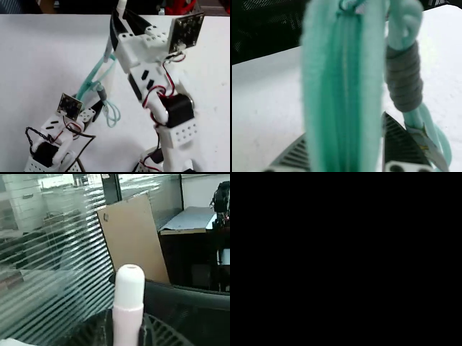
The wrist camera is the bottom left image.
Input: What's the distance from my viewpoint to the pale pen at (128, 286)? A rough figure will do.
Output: 13 centimeters
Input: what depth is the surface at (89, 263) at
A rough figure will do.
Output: 117 centimeters
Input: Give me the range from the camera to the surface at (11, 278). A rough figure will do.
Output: 86 centimeters
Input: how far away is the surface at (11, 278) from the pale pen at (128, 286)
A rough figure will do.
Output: 79 centimeters
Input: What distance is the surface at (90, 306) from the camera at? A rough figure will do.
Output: 117 centimeters
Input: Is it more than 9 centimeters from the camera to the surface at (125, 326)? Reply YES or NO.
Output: YES
